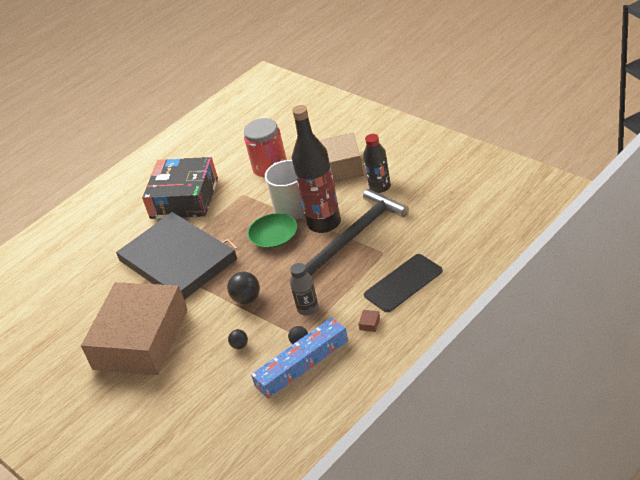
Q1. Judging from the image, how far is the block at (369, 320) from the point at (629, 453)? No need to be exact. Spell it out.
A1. ninety-eight centimetres

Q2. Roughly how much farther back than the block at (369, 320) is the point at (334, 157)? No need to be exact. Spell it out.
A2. thirty-four centimetres

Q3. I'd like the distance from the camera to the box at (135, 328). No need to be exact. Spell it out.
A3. one hundred ninety-six centimetres

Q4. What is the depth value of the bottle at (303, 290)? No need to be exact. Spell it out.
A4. one hundred ninety-six centimetres

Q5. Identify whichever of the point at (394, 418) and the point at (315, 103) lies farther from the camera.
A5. the point at (315, 103)

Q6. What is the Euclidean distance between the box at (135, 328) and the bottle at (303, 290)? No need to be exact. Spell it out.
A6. thirty-four centimetres

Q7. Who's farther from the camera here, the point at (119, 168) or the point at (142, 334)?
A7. the point at (119, 168)

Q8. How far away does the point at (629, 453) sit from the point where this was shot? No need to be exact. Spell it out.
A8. two hundred fifty-four centimetres

